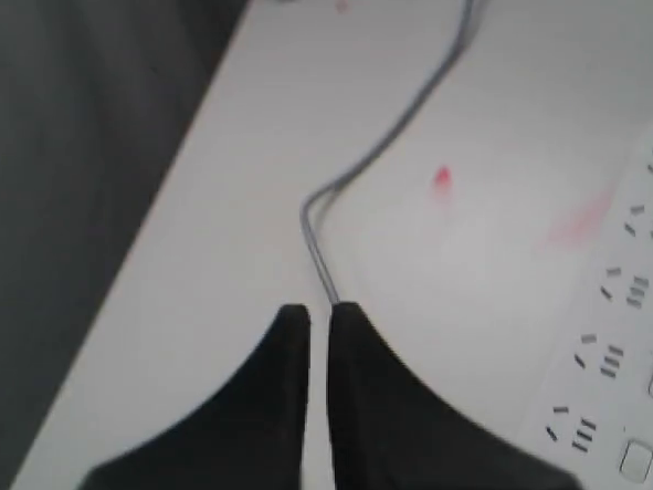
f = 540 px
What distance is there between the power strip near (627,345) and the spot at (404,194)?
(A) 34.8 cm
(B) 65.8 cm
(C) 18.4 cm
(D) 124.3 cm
C
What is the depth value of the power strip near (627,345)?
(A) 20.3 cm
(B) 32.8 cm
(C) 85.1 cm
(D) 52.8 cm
B
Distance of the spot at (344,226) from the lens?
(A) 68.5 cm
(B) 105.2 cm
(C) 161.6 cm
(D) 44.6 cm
D
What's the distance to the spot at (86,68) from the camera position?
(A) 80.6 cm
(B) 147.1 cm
A
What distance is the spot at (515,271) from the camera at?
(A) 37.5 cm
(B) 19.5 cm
A
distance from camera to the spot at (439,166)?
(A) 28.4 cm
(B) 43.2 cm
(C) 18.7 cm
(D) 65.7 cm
B
